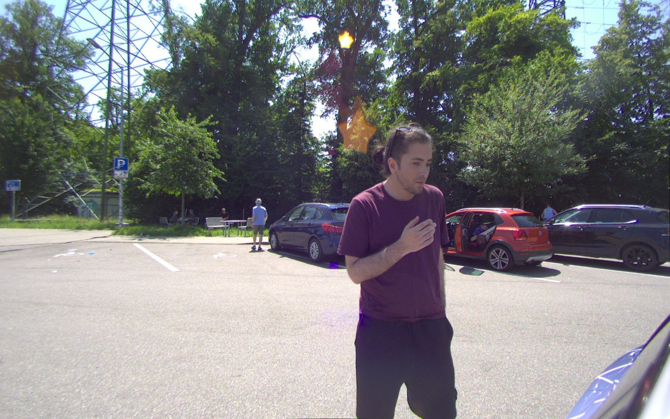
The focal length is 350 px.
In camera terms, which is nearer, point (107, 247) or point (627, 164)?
point (107, 247)

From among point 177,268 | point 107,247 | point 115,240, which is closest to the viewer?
point 177,268

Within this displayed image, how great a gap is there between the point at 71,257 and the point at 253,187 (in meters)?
17.6

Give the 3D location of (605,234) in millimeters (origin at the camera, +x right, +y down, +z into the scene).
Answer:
(7090, 709, 8938)

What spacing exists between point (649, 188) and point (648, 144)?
15.0 feet

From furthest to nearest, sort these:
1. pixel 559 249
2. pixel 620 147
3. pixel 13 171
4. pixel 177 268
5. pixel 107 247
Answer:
pixel 13 171 > pixel 620 147 > pixel 107 247 > pixel 559 249 > pixel 177 268

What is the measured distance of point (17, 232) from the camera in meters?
17.0

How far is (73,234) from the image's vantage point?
16489 millimetres

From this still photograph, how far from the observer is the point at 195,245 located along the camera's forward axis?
12.6 meters

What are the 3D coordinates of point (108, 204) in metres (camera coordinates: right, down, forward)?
(-20.94, -0.08, 32.59)

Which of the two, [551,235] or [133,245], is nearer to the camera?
[551,235]

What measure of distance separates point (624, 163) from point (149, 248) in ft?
78.2

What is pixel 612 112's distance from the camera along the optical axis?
815 inches

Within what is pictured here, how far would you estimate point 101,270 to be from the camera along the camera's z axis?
25.9ft

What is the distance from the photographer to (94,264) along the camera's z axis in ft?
28.0

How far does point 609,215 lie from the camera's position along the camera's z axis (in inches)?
357

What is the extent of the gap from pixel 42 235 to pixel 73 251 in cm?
667

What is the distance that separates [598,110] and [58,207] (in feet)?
191

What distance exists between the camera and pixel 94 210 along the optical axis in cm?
3694

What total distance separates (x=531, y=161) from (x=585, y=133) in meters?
8.06

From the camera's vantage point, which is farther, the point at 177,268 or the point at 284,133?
the point at 284,133

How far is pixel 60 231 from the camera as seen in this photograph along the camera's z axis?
18.2m

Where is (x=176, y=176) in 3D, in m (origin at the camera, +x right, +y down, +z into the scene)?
(-7.84, -1.44, 17.58)
